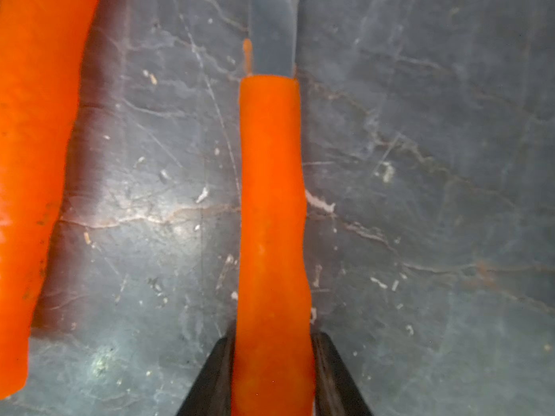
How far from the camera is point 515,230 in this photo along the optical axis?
0.09 meters

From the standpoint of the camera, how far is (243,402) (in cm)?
7.9

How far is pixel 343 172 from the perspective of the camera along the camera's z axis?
8.1cm

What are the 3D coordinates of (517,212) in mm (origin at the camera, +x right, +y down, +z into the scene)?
(76, 1, 85)

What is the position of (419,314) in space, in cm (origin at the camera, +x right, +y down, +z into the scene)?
(4.9, 3.4, 9.5)

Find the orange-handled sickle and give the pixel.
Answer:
(269,208)

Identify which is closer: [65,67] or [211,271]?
[65,67]

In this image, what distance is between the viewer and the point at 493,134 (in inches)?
3.11

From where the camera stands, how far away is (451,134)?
79mm

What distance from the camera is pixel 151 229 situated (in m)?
0.09

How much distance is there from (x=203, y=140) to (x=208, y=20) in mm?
30

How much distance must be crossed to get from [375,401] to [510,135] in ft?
0.32

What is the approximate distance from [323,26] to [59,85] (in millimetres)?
71

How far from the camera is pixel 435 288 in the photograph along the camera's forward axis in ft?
0.30

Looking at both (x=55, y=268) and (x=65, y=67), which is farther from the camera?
(x=55, y=268)

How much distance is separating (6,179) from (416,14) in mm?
115

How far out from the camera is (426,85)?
7.5cm
